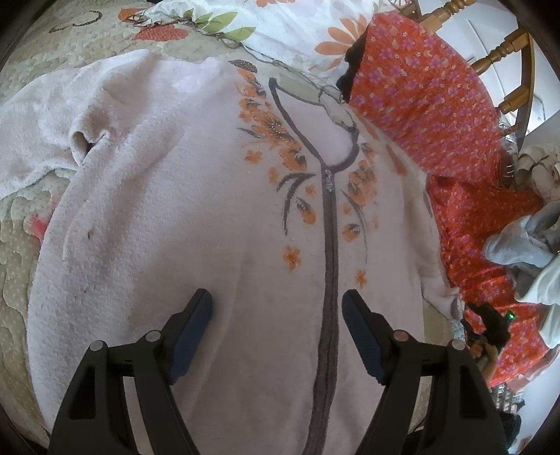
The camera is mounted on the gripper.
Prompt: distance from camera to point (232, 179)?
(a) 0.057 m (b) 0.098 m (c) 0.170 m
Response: c

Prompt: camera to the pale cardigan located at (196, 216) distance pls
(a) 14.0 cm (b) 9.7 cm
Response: a

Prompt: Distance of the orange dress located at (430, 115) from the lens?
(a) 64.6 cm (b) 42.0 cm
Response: b

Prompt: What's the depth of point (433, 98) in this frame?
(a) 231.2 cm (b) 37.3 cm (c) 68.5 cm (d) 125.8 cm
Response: b

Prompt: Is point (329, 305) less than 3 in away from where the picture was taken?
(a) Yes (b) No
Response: b

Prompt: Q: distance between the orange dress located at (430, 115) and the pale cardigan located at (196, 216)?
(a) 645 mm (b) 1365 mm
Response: a

